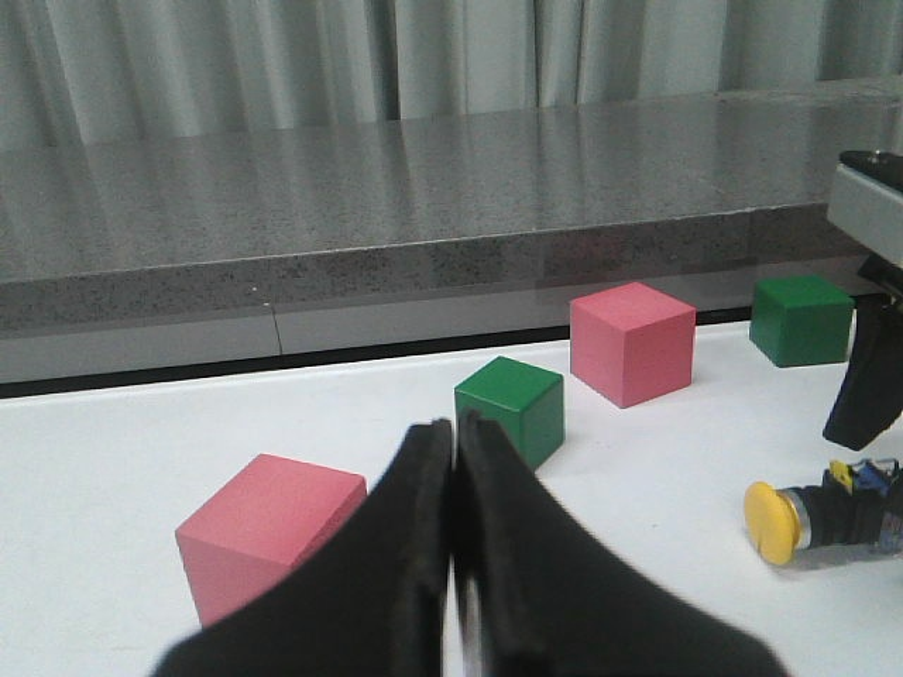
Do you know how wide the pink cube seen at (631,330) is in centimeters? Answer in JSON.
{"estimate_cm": 8.2}
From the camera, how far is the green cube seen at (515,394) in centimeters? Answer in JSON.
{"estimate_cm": 40.4}
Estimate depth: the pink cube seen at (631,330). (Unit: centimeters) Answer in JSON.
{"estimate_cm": 44.7}
